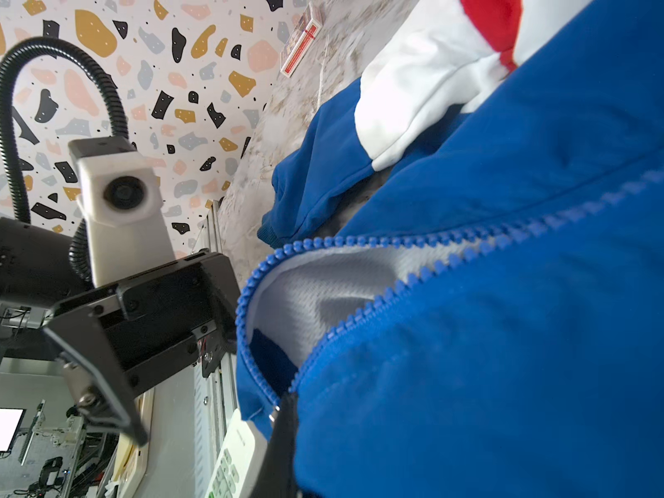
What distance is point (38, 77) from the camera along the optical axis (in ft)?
1.420

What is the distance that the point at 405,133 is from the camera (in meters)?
0.161

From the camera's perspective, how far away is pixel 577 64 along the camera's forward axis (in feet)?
0.281

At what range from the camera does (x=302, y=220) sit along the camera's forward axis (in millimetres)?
228

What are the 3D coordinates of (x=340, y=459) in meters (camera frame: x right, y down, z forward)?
(0.002, 0.048, 0.070)

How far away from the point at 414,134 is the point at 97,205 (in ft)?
0.562

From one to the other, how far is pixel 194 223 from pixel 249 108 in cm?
29.1

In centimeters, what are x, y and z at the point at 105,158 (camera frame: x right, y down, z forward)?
(-11.4, -4.3, 12.7)

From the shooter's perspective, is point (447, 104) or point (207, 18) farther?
point (207, 18)

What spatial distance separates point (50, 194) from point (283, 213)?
2.007 feet

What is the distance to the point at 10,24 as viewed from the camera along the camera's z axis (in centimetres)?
39.2

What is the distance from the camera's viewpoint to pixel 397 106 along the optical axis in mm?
159

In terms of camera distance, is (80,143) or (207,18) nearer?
(80,143)

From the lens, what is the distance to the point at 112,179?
0.427 feet

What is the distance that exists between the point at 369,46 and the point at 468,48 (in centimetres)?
18.5

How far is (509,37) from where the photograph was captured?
136 millimetres

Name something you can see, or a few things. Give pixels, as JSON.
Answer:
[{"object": "zipper", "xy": [374, 302]}]

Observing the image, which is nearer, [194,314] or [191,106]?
[194,314]
